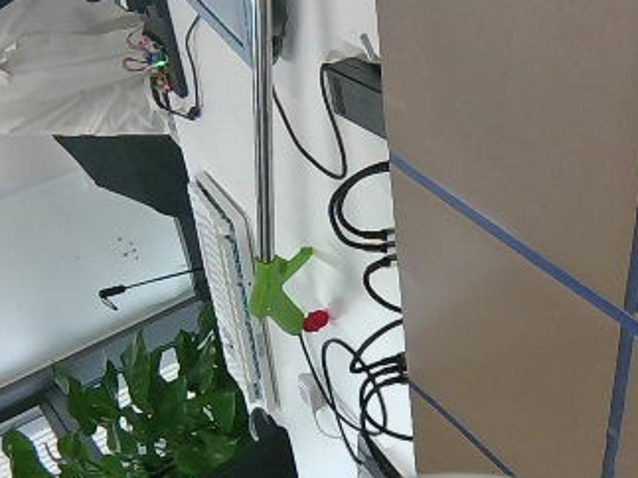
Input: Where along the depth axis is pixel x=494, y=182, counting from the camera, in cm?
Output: Roughly 58.2 cm.
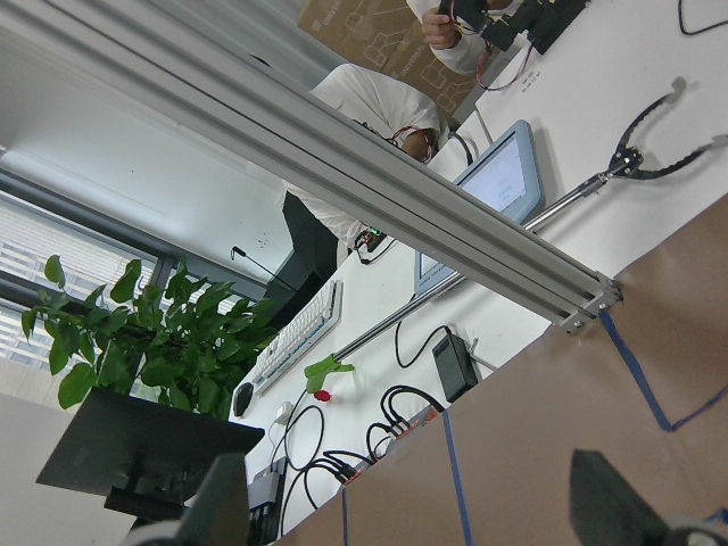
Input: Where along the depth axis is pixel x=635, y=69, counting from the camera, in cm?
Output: Roughly 75.4 cm.
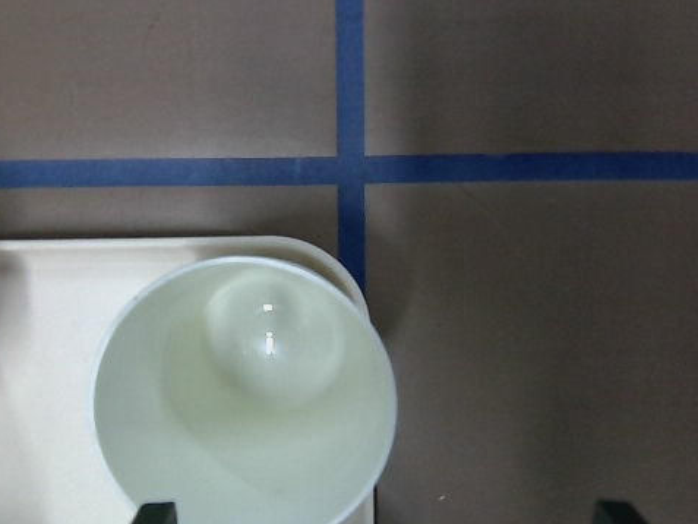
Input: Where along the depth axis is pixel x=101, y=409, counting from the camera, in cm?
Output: Roughly 18.1 cm.
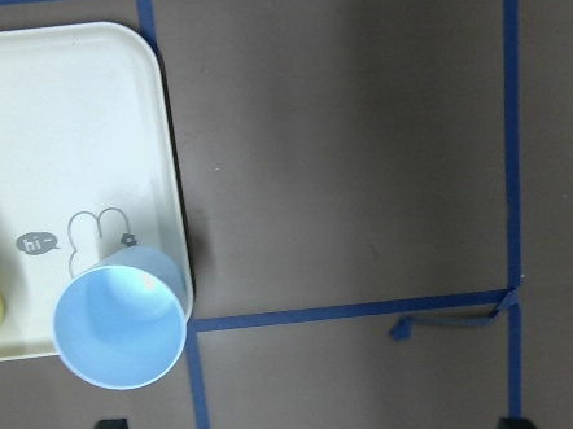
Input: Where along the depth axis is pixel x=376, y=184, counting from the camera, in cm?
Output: Roughly 42.2 cm.
